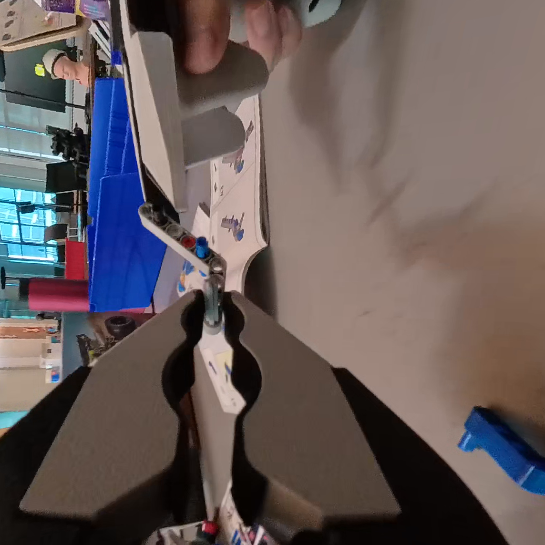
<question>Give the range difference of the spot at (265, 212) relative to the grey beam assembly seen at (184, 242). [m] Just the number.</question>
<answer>0.136</answer>
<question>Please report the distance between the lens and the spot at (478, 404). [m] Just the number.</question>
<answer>0.144</answer>
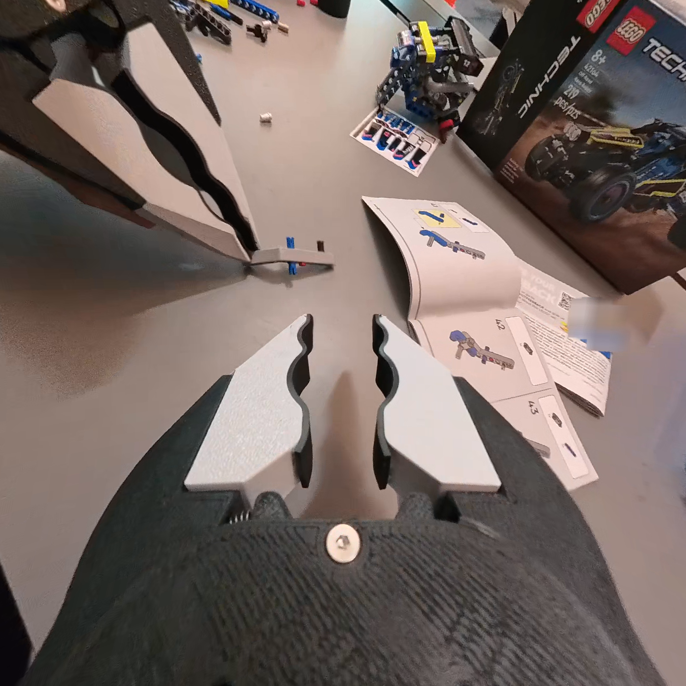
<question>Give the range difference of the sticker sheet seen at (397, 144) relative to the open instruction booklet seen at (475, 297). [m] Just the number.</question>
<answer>0.078</answer>
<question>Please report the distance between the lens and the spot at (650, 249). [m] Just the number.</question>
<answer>0.263</answer>
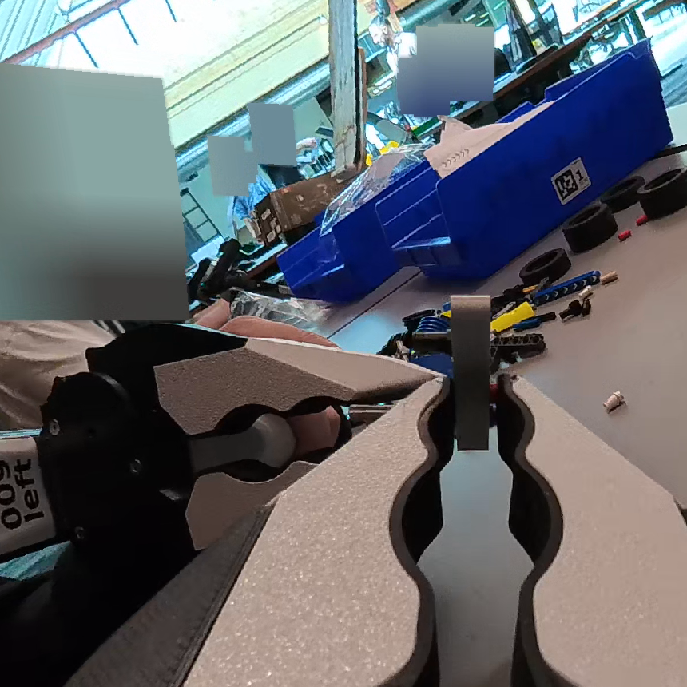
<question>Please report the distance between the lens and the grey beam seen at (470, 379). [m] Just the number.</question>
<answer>0.132</answer>
